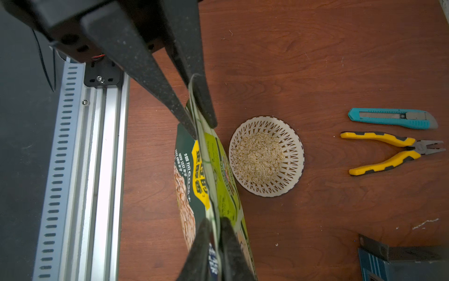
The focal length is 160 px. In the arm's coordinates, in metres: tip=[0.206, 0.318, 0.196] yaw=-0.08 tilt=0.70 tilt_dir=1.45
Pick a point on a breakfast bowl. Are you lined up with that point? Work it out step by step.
Breakfast bowl: pixel (292, 175)
Going straight down, the gripper lands at: (217, 227)
Error right in the picture ~ 0.122 m
Error up in the picture ~ 0.033 m
Picture right, in the arm's axes = (cos(yaw), sin(yaw)) = (cos(-0.08), sin(-0.08)) = (0.997, -0.080)
Picture up, in the arm's axes = (-sin(yaw), cos(yaw)) = (0.080, 0.997)
Move = error right * picture right + error up * picture up = 0.122 * (0.997, -0.080) + 0.033 * (0.080, 0.997) = (0.124, 0.023) m
New position = tip + move = (0.206, 0.318) + (0.124, 0.023) = (0.330, 0.341) m
Length of the move = sqrt(0.124**2 + 0.023**2) = 0.126 m
Lined up (within 0.02 m)? 0.126 >= 0.02, so no
